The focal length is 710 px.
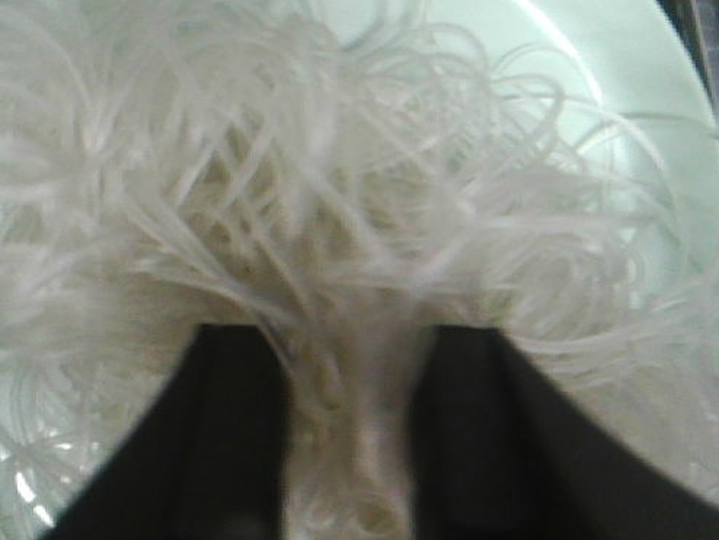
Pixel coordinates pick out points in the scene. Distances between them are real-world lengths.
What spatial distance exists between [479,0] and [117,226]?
0.092m

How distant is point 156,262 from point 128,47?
1.62 inches

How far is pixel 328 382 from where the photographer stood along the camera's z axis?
113mm

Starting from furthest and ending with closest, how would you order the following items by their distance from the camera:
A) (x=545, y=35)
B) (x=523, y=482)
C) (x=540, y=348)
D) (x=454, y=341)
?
(x=545, y=35) → (x=540, y=348) → (x=454, y=341) → (x=523, y=482)

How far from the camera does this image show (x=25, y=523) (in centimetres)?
14.4

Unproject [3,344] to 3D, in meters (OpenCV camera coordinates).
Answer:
(-0.067, 0.014, 0.137)

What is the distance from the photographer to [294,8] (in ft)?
0.471

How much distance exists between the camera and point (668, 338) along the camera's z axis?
0.148m

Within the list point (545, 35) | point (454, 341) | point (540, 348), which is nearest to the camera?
point (454, 341)

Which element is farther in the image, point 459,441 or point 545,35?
point 545,35

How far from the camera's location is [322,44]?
135 mm

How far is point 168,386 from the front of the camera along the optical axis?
0.317 feet

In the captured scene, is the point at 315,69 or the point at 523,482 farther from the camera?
the point at 315,69

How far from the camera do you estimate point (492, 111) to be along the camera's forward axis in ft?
0.491

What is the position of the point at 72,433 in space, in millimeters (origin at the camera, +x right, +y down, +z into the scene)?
(-55, 31, 139)

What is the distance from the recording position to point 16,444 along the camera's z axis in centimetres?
14.0

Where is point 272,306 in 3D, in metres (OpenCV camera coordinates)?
(-0.014, 0.006, 0.116)

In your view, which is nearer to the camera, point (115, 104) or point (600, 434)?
point (600, 434)

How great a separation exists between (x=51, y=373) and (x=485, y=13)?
0.116 meters

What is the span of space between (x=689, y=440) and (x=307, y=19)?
111 mm

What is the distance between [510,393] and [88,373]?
0.262ft

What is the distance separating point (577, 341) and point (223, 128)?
0.077 m

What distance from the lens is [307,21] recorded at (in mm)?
138
